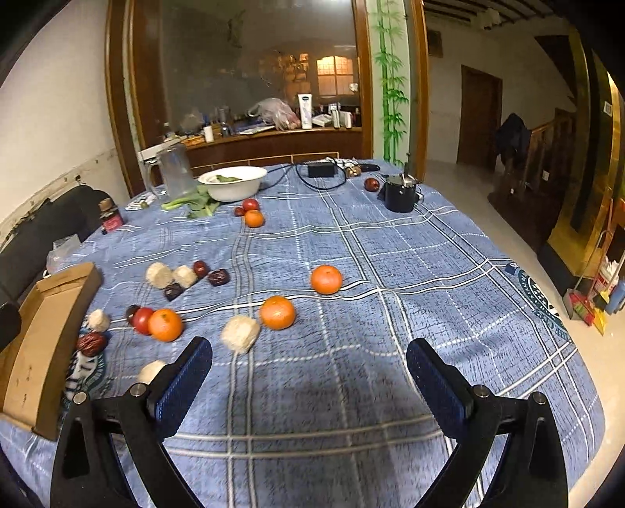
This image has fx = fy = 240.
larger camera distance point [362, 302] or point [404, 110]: Point [404, 110].
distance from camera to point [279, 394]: 17.0cm.
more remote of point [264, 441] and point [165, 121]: Point [165, 121].
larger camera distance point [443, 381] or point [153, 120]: Point [153, 120].
